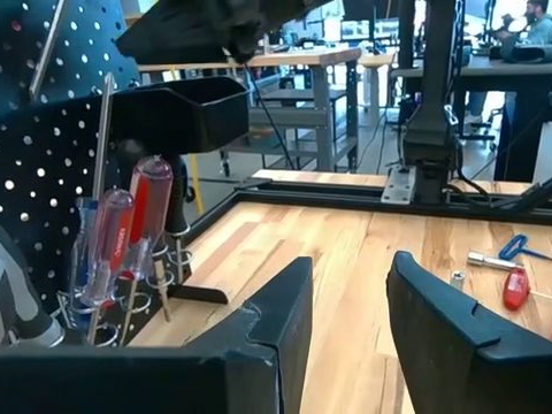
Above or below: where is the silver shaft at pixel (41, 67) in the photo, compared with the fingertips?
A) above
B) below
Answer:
A) above
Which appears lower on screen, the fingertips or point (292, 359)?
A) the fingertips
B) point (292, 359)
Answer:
B) point (292, 359)
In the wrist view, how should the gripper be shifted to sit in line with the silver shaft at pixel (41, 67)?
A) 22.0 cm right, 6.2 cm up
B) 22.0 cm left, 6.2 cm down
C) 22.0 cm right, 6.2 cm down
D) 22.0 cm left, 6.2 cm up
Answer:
D) 22.0 cm left, 6.2 cm up
